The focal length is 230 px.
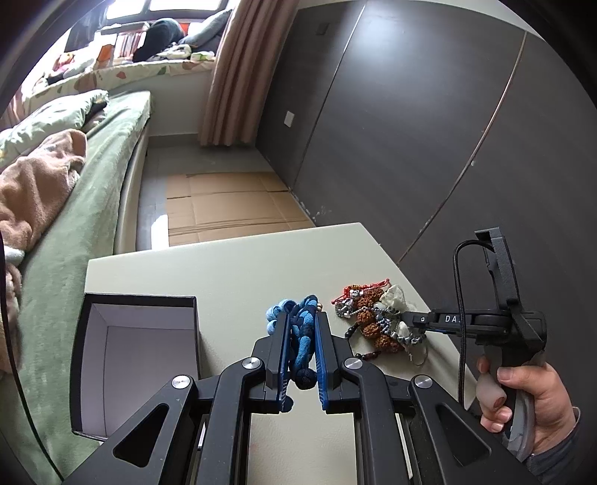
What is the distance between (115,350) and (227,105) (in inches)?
59.37

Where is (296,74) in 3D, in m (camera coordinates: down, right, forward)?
(-1.088, -0.023, 1.023)

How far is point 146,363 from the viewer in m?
0.155

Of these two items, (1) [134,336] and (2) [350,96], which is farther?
(2) [350,96]

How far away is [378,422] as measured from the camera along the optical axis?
0.050 meters

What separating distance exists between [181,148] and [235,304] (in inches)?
61.33

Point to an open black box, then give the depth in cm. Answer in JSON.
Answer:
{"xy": [138, 358], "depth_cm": 15.5}

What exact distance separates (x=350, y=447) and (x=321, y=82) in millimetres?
1269

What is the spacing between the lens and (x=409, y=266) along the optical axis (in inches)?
27.76

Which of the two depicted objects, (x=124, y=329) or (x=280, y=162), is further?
(x=280, y=162)

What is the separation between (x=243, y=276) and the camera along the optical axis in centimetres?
26.1

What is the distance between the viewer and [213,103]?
110.7 cm

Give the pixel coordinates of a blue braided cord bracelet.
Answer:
(303, 338)

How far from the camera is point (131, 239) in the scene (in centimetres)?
53.9

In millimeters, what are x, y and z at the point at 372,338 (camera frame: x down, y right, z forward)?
(88, 81, 236)

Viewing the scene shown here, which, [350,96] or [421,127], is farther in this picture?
[350,96]

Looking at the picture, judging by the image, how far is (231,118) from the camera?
1.244m

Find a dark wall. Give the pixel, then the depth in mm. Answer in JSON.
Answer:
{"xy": [410, 131], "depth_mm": 592}

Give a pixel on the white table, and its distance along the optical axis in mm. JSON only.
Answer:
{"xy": [224, 269], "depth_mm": 259}

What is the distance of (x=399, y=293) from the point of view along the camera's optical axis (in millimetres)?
266

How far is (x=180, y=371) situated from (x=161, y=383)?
0.075 ft
